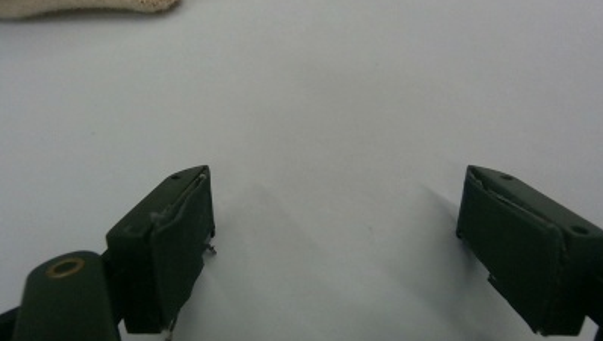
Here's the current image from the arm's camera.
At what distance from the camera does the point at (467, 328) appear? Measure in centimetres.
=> Approx. 9.1 centimetres
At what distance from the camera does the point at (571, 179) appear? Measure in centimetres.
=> Approx. 11.1 centimetres
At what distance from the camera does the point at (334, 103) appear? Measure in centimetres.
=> Approx. 12.9 centimetres
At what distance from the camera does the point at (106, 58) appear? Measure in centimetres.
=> Approx. 14.4 centimetres
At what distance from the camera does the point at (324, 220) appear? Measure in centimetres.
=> Approx. 10.6 centimetres
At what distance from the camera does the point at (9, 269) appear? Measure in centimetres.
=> Approx. 10.2 centimetres
